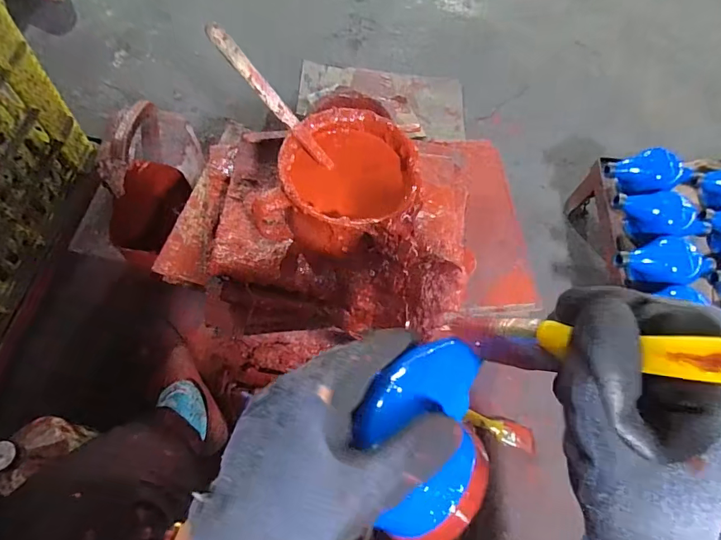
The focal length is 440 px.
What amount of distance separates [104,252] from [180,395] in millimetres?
428

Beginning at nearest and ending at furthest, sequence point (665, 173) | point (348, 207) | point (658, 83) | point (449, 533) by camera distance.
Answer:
1. point (449, 533)
2. point (348, 207)
3. point (665, 173)
4. point (658, 83)

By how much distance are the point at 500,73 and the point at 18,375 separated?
1366 millimetres

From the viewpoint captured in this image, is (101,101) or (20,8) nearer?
(101,101)

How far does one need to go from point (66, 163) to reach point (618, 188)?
1.02 metres

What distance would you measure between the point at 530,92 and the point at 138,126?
1129mm

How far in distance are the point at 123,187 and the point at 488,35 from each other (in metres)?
1.12

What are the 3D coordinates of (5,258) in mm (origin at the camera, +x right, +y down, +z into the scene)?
(-572, -18, 712)

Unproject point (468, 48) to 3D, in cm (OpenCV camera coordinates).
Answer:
(32.2, -65.9, 131.3)

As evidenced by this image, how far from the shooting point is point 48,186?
0.77 m

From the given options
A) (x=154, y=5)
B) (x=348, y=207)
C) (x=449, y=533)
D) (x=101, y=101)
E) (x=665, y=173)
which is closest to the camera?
(x=449, y=533)

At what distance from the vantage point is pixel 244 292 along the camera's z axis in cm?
49.9

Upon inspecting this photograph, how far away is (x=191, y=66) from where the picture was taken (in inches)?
47.16

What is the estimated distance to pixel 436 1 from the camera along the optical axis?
1357 mm

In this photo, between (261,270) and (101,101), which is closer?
(261,270)

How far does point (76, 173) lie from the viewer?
2.699 feet

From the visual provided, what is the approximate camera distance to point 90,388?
2.845 feet

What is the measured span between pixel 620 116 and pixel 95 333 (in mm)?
1461

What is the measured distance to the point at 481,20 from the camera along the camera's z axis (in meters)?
1.33

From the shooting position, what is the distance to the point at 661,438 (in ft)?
0.56

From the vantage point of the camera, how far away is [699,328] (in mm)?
169

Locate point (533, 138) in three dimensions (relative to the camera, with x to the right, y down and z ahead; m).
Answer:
(0.534, -0.409, 1.367)

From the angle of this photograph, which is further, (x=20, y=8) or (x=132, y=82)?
(x=20, y=8)
